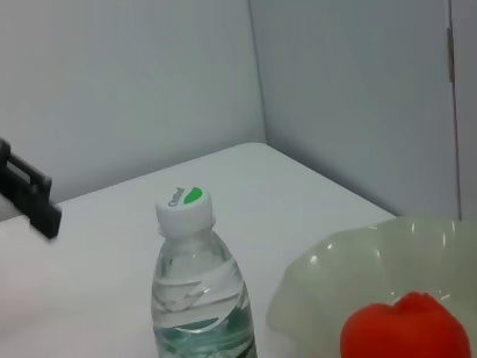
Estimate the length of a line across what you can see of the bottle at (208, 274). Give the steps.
Physical span: about 5.2 cm
Endpoints: (152, 282), (240, 271)
Span in pixels = sqrt((240 - 152)^2 + (282 - 271)^2) = 89 px
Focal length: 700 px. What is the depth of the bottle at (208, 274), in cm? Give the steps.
Distance from the camera = focal length * physical span / span in pixels = 700 * 5.2 / 89 = 40.9 cm
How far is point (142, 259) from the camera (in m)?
0.69
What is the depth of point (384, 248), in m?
0.58
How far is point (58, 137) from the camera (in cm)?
84.7
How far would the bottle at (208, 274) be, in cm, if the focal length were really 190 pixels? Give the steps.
Distance from the camera = focal length * physical span / span in pixels = 190 * 5.2 / 89 = 11.1 cm
